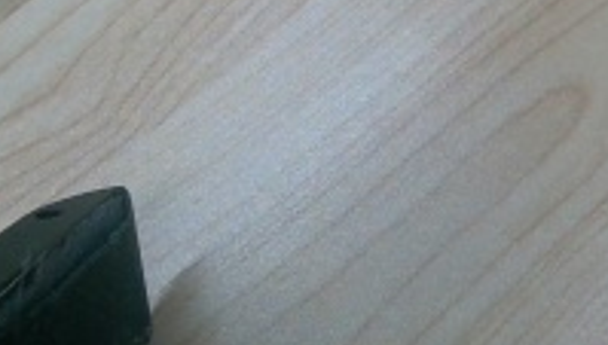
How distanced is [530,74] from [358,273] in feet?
0.15

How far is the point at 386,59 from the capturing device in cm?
11.6

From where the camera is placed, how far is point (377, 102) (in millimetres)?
112

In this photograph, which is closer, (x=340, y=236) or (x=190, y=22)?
(x=340, y=236)

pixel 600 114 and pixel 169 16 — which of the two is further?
pixel 169 16

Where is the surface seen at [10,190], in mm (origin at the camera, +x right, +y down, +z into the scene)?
(-46, 3, 114)

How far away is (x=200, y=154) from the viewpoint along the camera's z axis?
112 millimetres

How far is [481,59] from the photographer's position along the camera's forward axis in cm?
11.4

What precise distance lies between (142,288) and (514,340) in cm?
5.3

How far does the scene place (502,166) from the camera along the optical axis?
10.4 centimetres

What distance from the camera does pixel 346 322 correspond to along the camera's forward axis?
9.6 centimetres

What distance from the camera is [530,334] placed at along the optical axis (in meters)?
0.09

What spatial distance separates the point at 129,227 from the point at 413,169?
0.04m

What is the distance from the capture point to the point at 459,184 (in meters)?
0.10

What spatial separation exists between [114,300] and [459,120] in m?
0.06

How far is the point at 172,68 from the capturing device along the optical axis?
121 mm

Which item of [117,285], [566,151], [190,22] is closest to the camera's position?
[117,285]

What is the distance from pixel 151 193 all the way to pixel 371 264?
37 mm

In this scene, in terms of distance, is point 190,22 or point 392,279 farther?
point 190,22

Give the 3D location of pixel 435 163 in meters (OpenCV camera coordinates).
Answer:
(0.021, -0.001, 0.106)

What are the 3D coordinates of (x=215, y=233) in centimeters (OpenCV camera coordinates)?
(-1.3, 1.0, 10.5)

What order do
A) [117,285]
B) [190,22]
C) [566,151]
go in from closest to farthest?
[117,285], [566,151], [190,22]
